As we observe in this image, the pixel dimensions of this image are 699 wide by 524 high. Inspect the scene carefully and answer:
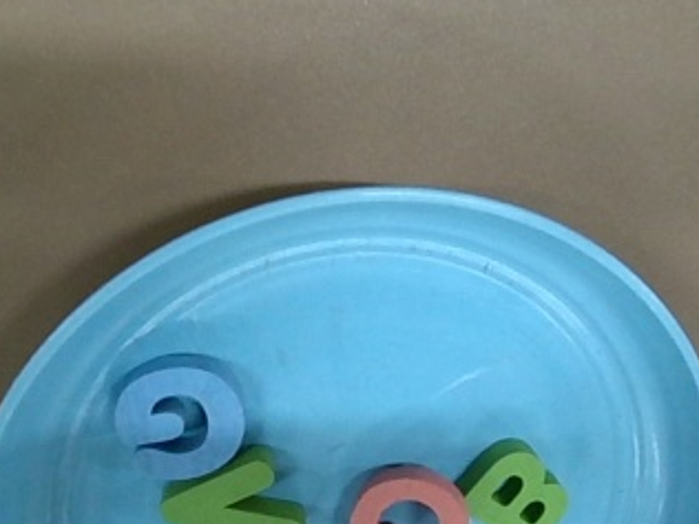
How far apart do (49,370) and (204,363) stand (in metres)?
0.037

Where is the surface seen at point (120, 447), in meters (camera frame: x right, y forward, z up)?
(-0.057, 0.214, -0.047)

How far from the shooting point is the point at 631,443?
0.780ft

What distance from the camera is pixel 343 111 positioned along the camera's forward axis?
20.6cm

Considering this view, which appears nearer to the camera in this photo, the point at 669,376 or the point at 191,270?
the point at 191,270

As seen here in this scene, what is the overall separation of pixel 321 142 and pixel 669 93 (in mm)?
89

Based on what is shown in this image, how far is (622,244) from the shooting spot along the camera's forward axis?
228 millimetres

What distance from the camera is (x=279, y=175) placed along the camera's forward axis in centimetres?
20.8

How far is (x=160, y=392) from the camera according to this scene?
20.8 centimetres

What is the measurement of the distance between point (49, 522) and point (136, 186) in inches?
3.39

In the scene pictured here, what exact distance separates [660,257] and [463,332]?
59 millimetres

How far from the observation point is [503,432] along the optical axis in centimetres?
23.5

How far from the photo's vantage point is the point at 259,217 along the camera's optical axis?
0.615 ft

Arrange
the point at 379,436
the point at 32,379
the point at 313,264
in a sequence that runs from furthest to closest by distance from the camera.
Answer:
1. the point at 379,436
2. the point at 313,264
3. the point at 32,379

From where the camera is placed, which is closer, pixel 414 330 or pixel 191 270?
pixel 191 270

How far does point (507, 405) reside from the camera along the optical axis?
0.233 m

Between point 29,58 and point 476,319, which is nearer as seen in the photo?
point 29,58

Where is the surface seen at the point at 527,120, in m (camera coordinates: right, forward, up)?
(0.044, 0.214, 0.035)

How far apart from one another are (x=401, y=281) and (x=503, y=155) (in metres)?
0.040

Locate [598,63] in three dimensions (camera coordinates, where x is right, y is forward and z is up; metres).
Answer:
(0.061, 0.212, 0.049)

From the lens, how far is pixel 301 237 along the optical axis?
0.658ft

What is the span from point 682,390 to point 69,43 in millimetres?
172

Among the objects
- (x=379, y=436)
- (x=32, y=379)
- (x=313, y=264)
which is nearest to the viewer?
(x=32, y=379)
